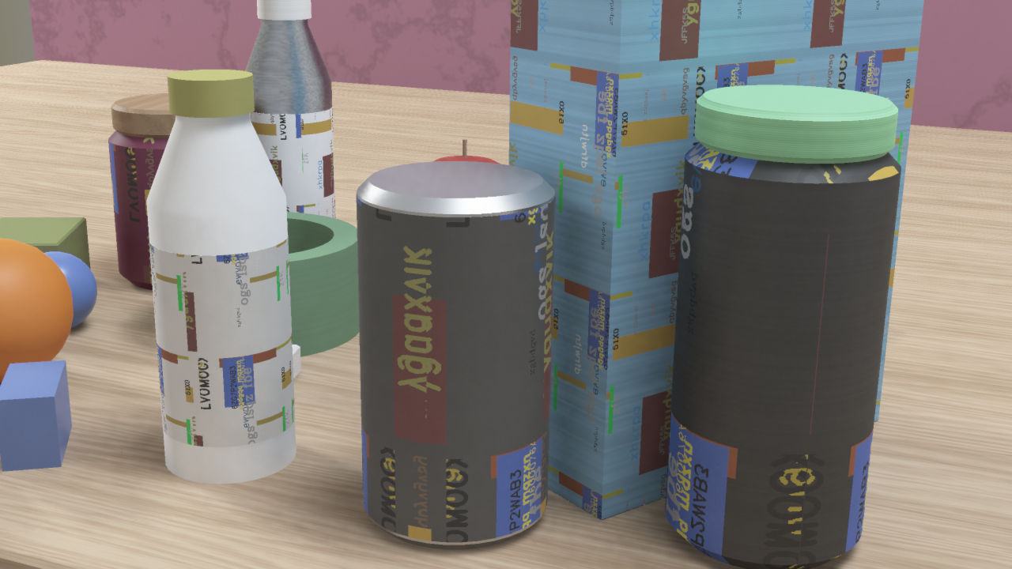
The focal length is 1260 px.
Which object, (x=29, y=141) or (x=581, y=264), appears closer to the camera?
(x=581, y=264)

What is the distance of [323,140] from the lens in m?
0.720

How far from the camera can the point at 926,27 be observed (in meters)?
1.225

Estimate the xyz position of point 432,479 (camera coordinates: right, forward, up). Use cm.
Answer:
(-2.4, 41.5, -6.4)

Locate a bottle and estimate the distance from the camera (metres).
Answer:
(220, 288), 0.450 metres

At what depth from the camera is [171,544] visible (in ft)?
1.402

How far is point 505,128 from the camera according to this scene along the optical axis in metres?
1.205

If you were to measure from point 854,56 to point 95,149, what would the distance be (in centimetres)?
77.8

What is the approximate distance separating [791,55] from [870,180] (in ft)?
0.288

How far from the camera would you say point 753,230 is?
1.245 ft

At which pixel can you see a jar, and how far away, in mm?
(780, 322), 384 mm

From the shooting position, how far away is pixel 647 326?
43.7 centimetres

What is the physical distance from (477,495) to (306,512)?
0.072 m

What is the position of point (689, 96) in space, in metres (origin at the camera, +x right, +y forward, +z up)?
(0.062, 0.422, 0.063)

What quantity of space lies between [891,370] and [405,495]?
0.280 metres

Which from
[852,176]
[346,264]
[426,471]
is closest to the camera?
[852,176]

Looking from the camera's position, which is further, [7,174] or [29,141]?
[29,141]

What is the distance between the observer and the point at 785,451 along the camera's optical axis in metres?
0.396

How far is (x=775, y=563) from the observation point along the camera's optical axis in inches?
16.06
